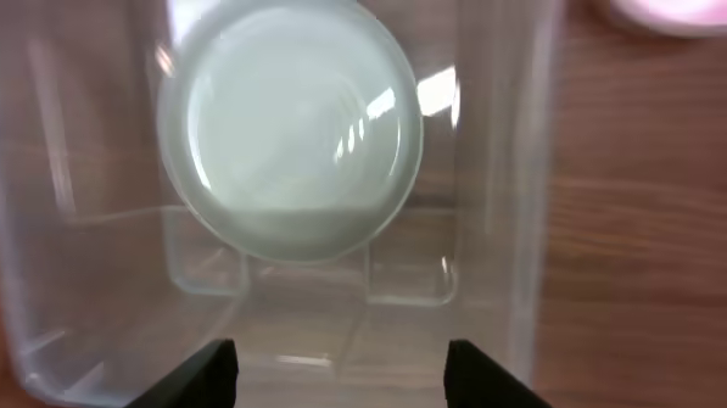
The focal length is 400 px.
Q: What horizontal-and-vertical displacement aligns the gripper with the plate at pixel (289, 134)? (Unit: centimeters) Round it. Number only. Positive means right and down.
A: [-3, -1]
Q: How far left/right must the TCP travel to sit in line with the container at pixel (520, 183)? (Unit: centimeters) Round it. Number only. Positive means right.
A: 13
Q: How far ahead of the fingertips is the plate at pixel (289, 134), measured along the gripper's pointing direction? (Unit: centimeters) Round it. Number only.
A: 22
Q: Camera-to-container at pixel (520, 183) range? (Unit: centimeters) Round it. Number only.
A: 29
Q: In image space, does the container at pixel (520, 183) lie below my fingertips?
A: no
